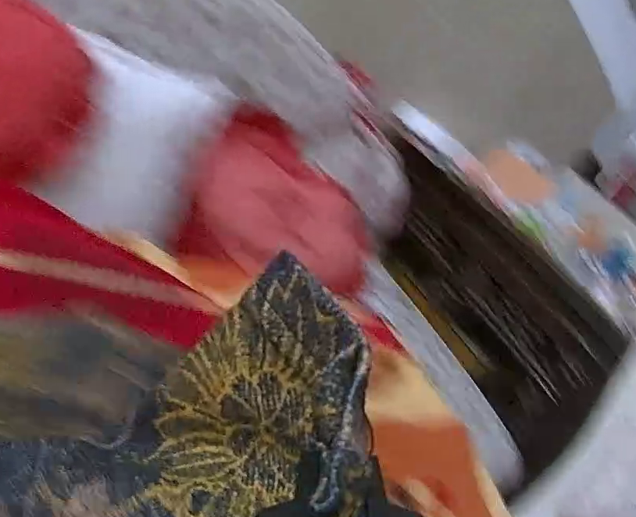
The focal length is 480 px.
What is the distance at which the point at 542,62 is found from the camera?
1.51 metres

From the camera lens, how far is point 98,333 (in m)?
0.28

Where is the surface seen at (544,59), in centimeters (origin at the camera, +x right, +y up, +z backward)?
(80.0, 75.6, -149.8)

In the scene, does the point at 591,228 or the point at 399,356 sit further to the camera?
the point at 591,228

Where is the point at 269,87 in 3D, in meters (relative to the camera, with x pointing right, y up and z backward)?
(-0.091, 0.329, -0.869)

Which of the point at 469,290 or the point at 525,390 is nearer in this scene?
the point at 525,390

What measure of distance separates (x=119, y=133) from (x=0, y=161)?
19.1 cm

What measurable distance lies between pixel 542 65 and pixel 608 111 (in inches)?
23.41

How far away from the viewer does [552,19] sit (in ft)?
4.54

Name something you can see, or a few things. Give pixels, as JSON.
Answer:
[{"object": "dark patterned garment", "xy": [267, 390]}]

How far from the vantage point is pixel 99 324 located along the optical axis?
0.29m

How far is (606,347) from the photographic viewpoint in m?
0.86

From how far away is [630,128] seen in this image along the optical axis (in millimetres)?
1983

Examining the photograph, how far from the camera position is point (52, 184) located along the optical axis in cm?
53.2

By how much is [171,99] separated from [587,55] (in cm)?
162.2

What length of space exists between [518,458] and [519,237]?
51.9 centimetres

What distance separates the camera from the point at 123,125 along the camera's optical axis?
0.62 m
